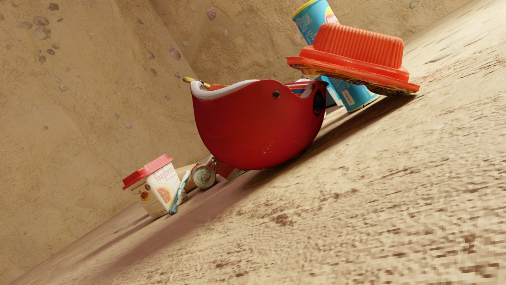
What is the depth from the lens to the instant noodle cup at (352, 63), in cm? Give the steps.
Opposite edges: (286, 56), (418, 90)
True size across the view: about 20.7 cm
Size in the image = sqrt((418 - 286)^2 + (90 - 56)^2) = 136 px
Focal length: about 360 px
Depth = focal length * true size / size in the image = 360 * 20.7 / 136 = 54.8 cm
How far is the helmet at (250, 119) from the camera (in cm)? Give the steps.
Opposite edges: (194, 120), (323, 120)
True size across the view: about 20.9 cm
Size in the image = 323 - 194 = 129 px
Depth = focal length * true size / size in the image = 360 * 20.9 / 129 = 58.3 cm
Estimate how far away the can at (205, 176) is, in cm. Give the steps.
Opposite edges: (190, 176), (216, 176)
True size across the view: about 6.5 cm
Size in the image = 216 - 190 = 26 px
Depth = focal length * true size / size in the image = 360 * 6.5 / 26 = 90.0 cm
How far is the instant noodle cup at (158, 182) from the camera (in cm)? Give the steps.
Opposite edges: (122, 188), (173, 158)
True size across the view: about 14.4 cm
Size in the image = sqrt((173 - 122)^2 + (188 - 158)^2) = 59 px
Depth = focal length * true size / size in the image = 360 * 14.4 / 59 = 87.9 cm
